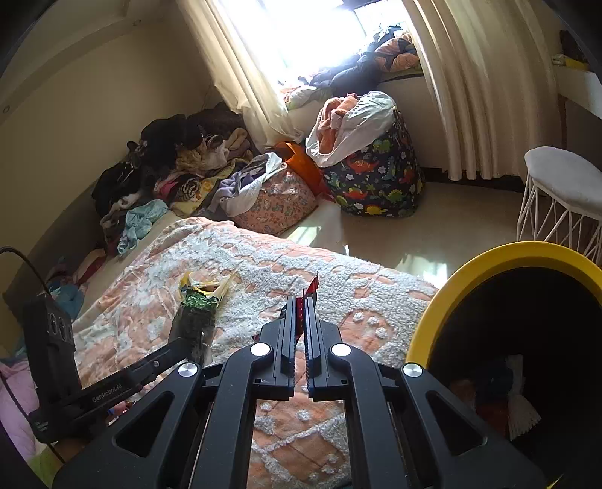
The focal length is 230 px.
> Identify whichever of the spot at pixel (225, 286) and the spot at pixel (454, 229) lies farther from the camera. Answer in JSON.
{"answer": "spot at pixel (454, 229)"}
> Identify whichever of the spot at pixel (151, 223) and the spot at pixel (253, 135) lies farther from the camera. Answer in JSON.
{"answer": "spot at pixel (253, 135)"}
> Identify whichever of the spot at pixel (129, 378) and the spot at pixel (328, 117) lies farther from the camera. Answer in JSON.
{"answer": "spot at pixel (328, 117)"}
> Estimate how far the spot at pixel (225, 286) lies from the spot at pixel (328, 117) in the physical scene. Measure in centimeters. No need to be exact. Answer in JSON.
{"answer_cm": 96}
